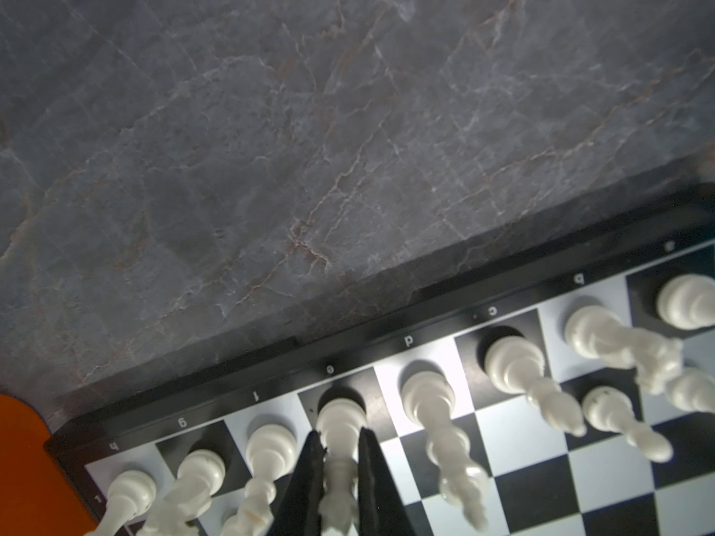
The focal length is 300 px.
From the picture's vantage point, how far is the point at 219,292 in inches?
4.79

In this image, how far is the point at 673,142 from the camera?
0.388 ft

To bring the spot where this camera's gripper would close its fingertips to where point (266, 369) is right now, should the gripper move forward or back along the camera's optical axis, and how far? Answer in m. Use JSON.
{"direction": "forward", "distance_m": 0.021}

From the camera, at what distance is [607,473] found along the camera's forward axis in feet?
0.424

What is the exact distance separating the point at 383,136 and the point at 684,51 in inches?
4.23

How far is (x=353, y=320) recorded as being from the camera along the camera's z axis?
0.127 meters

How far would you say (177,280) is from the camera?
12.0cm

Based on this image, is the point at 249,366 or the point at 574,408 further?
the point at 249,366

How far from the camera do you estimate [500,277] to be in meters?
0.112

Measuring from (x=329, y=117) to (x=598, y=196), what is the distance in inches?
4.20

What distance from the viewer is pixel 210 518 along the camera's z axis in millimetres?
125

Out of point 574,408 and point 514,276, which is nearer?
point 574,408

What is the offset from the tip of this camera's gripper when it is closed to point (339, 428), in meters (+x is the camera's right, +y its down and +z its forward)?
(-0.001, 0.000, 0.011)

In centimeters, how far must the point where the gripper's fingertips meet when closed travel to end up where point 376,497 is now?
3.0

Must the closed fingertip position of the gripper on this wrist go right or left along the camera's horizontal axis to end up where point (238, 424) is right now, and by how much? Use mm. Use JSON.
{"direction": "left", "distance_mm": 41}

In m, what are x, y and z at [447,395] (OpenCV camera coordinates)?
(0.031, 0.042, 0.107)

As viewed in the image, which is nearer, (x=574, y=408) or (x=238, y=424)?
(x=574, y=408)

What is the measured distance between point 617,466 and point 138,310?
0.209m

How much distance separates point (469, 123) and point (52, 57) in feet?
0.491

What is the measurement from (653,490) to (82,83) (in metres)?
0.271

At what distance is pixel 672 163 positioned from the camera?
0.394ft

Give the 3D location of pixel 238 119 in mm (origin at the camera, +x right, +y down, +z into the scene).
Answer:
(-44, -51, 108)

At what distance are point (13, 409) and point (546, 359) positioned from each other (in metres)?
0.224

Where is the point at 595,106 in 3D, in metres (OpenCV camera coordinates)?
(0.086, -0.055, 0.114)

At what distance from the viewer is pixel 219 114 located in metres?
0.108
